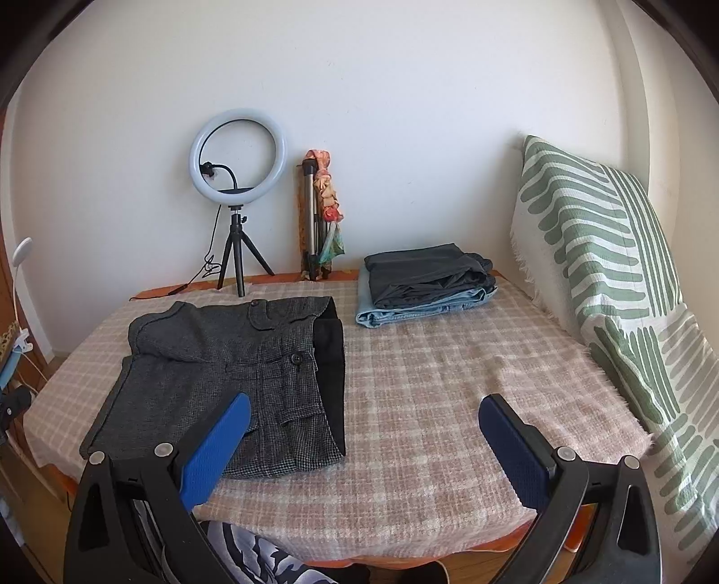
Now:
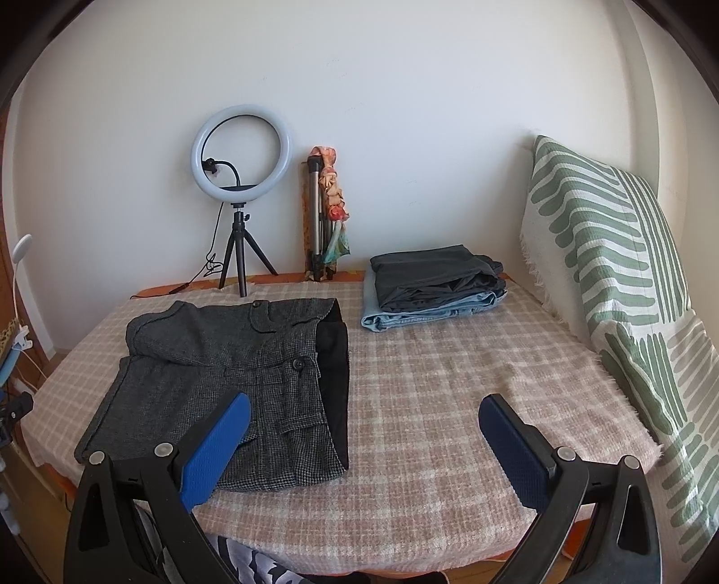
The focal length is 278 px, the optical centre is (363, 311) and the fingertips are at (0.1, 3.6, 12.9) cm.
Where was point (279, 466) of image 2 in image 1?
[280, 453]
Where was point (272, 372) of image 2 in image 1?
[272, 366]
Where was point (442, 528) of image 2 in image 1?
[435, 511]
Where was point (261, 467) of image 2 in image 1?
[263, 455]
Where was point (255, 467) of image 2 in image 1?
[257, 455]
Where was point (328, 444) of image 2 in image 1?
[326, 431]
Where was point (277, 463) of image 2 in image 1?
[278, 450]
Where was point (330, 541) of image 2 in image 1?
[330, 524]
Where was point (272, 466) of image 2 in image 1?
[273, 453]
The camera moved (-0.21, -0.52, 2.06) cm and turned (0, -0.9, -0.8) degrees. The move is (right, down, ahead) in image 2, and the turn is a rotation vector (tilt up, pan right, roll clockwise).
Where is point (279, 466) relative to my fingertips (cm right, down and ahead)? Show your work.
In image 1: (280, 453)
Lens distortion: too large to triangulate
Depth ≈ 22.8 cm
Right of the camera ≈ -8.0 cm
Down from the camera ≈ 14.9 cm
From the fingertips = (right, down, depth) - fingertips = (-8.0, 14.9, 22.8) - (0.1, 3.6, 12.9) = (-8.1, 11.3, 9.9) cm
Would the fingertips close on that exact spot? no
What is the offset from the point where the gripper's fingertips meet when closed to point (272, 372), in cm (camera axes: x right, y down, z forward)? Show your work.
In image 1: (272, 366)
Lens distortion: small
With the camera's turn undone = (272, 366) rotated by (0, 0.9, 0.8) degrees = (276, 364)
Disparity in y = 364 - 372 = -8 px, too small to triangulate
Depth ≈ 35.5 cm
Right of the camera ≈ -12.2 cm
Down from the camera ≈ 8.2 cm
From the fingertips = (right, down, depth) - fingertips = (-12.2, 8.2, 35.5) - (0.1, 3.6, 12.9) = (-12.3, 4.6, 22.6) cm
Would the fingertips close on that exact spot? no
